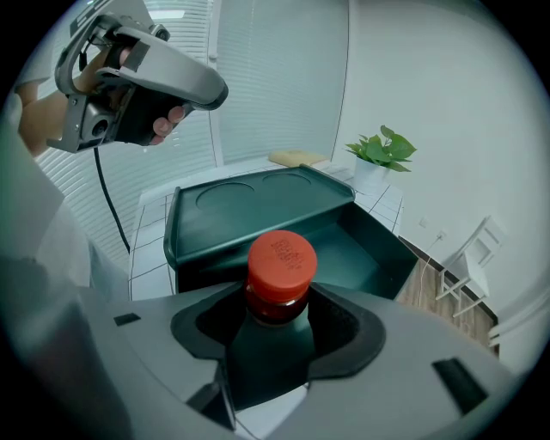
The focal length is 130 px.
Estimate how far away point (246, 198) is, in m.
0.17
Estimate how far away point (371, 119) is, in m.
0.82
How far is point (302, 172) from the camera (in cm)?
25.3
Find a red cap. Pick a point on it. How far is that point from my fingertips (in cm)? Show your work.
Where the fingertips would meet: pixel (268, 280), depth ~ 10.7 cm
Red cap: pixel (281, 257), depth ~ 6.6 cm
Forward = object depth - fingertip depth = 6.6 - 10.7 = -4.1 cm
Right of the fingertips ~ 1.0 cm
Down from the fingertips ~ -3.3 cm
Total distance = sqrt(forward**2 + right**2 + down**2) = sqrt((-4.1)**2 + 1.0**2 + (-3.3)**2) = 5.4 cm
